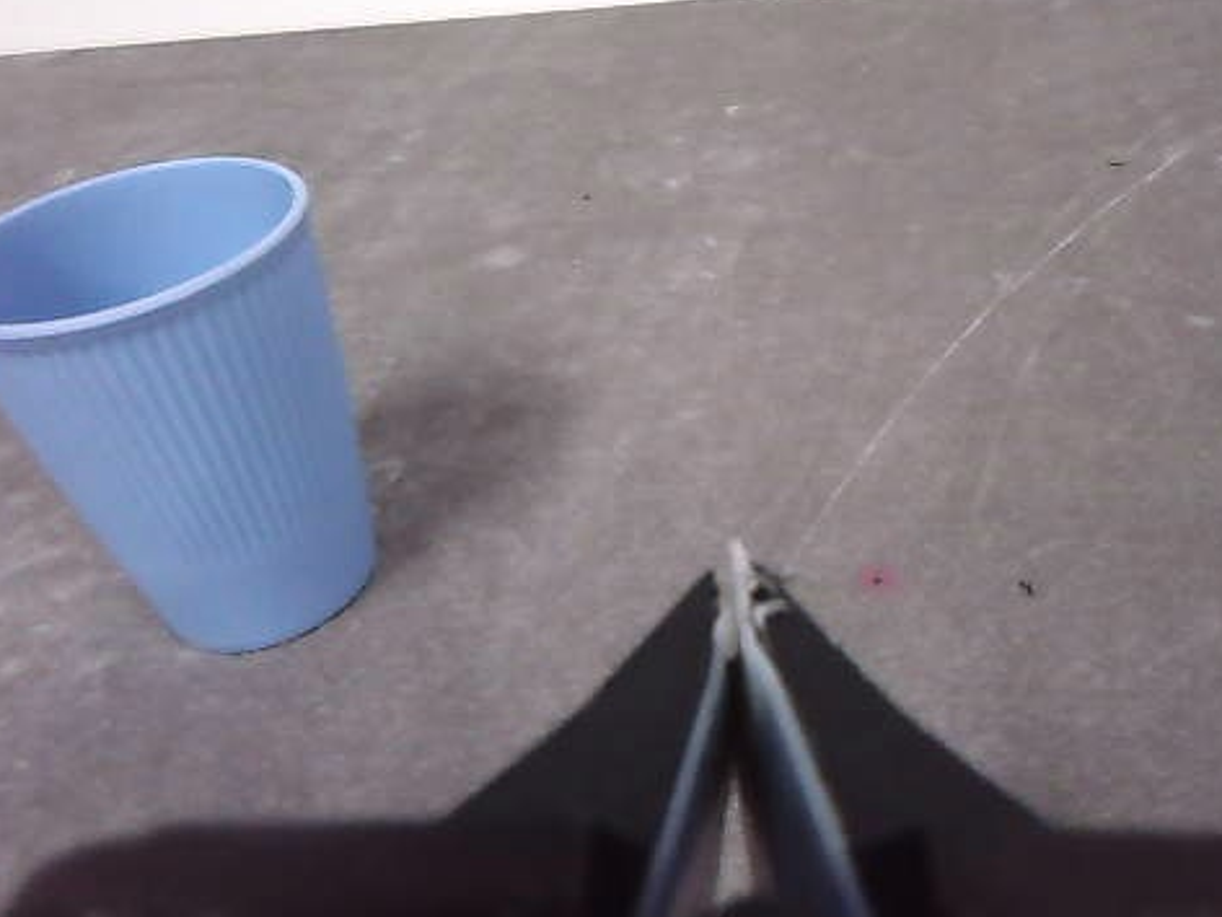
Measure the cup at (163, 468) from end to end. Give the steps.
Real size ≈ 12.4 cm
Edge pixels: (102, 176), (200, 645)
Size in the image = √((200 - 102)² + (645 - 176)²) = 479 px
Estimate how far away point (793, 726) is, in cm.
9.3
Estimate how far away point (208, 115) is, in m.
0.652
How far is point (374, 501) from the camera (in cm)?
35.2
